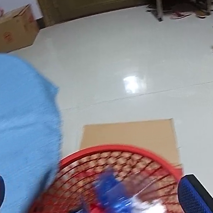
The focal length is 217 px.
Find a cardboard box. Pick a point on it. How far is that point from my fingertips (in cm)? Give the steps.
Where the fingertips would meet: pixel (90, 171), depth ≈ 12.9 cm
Cardboard box: pixel (128, 133), depth ≈ 50.7 cm
Forward = object depth − fingertip depth = 50.7 − 12.9 = 37.8 cm
Right of the fingertips ≈ 9.3 cm
Down from the fingertips ≈ 1.6 cm
Distance = √(forward² + right² + down²) = √(37.8² + 9.3² + 1.6²) = 39.0 cm
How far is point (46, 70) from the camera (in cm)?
173.7
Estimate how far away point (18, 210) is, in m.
0.249
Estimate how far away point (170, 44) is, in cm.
155.9
